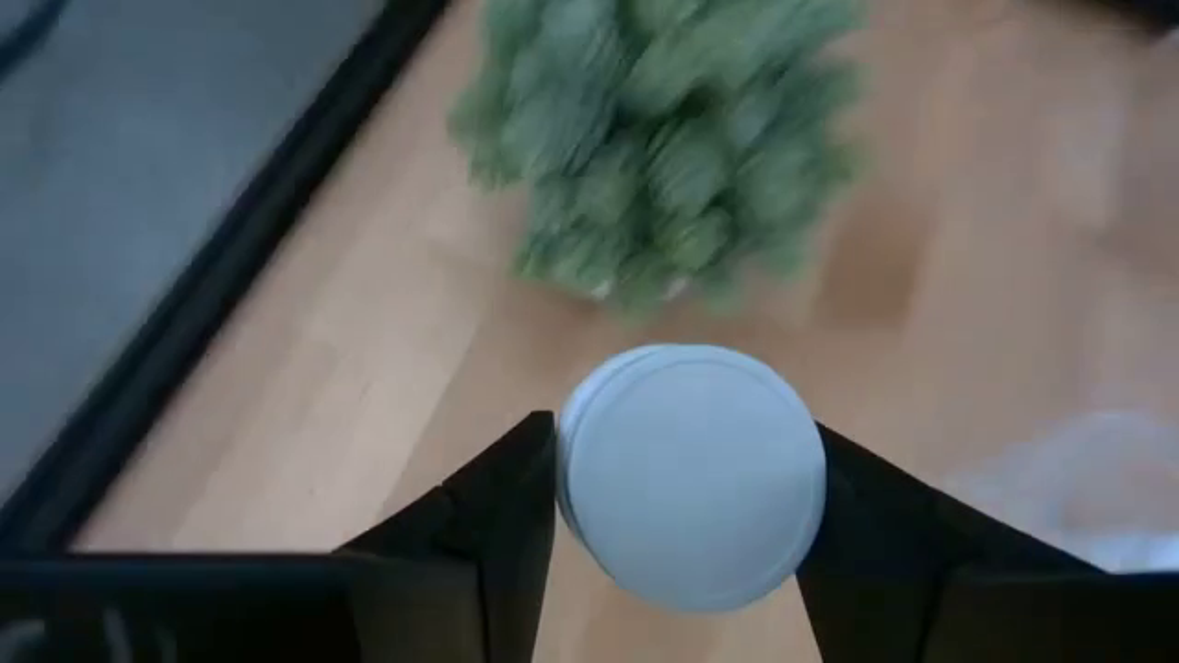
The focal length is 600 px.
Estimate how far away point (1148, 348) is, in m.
0.302
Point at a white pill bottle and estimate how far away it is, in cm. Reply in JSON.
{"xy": [691, 474], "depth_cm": 8.4}
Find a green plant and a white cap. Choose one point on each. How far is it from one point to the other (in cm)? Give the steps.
Green plant: at (665, 166), depth ≈ 17.4 cm
White cap: at (590, 459), depth ≈ 8.5 cm
Offset across the image ≈ 7.0 cm
Depth offset = 17.4 - 8.5 = 8.9 cm
Total distance = √(offset across the image² + depth offset²) = √(7.0² + 8.9²) = 11.3 cm
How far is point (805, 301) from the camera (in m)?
0.295
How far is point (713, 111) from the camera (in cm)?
17.4
